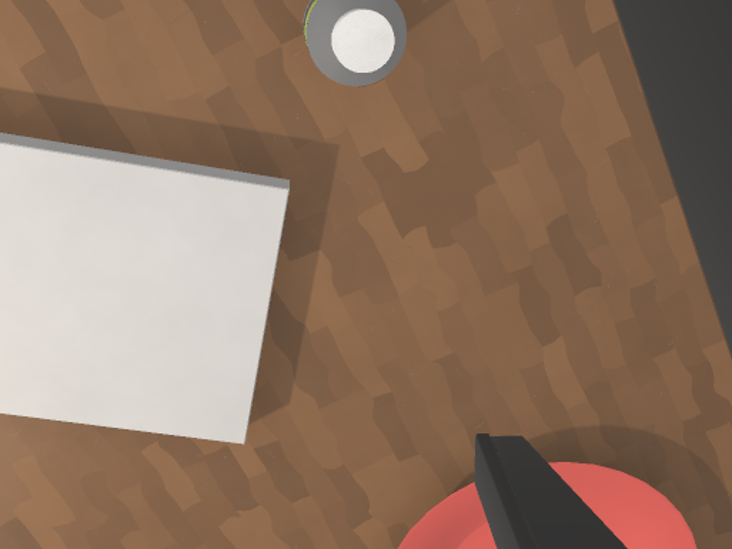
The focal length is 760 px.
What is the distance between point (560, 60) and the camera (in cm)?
49.2

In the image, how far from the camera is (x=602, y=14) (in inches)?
19.06

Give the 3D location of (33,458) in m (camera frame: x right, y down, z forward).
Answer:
(-0.251, 0.139, 0.564)

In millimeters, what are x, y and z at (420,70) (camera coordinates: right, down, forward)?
(35, -132, 485)

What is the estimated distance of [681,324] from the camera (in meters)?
0.58

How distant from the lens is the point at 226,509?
59.9 cm

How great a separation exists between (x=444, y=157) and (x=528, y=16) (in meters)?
0.10

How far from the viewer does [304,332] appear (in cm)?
54.8

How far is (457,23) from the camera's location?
0.48m

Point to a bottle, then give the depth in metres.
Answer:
(354,32), 0.360 metres

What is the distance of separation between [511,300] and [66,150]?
0.32 meters

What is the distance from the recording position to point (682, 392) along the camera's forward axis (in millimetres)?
600

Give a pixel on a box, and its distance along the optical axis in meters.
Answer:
(89, 283), 0.491 meters

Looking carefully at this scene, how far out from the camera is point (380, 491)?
0.61 meters
